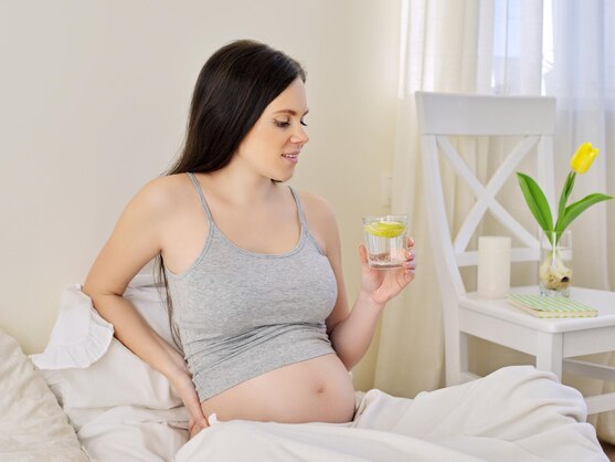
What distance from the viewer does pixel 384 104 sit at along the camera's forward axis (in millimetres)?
2421

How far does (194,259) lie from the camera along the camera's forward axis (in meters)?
1.51

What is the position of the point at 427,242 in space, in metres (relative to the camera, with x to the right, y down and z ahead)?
(0.35, 0.03, 2.42)

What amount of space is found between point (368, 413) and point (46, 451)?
1.84 ft

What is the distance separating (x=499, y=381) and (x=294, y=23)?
45.9 inches

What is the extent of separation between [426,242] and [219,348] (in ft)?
3.45

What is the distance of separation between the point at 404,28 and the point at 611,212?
2.81 ft

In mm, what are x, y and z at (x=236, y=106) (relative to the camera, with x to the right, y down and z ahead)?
(-131, -230, 1541)

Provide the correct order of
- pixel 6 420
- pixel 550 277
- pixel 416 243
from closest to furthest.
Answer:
pixel 6 420 → pixel 550 277 → pixel 416 243

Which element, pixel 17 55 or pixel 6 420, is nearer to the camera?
pixel 6 420

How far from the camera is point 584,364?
7.16ft

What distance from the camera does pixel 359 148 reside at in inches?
93.7

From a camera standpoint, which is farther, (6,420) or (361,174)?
(361,174)

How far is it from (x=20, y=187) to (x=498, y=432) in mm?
1096

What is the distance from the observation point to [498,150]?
8.24 ft

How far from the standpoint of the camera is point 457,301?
2135 millimetres

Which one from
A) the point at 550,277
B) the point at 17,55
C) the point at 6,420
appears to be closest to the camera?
the point at 6,420

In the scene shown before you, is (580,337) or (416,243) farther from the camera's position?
(416,243)

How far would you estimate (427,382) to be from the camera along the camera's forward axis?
243 centimetres

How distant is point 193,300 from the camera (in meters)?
1.49

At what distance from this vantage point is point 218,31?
6.70 ft

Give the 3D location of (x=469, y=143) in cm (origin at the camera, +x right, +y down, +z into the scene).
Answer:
(47, -26, 243)

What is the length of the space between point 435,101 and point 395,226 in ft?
2.87
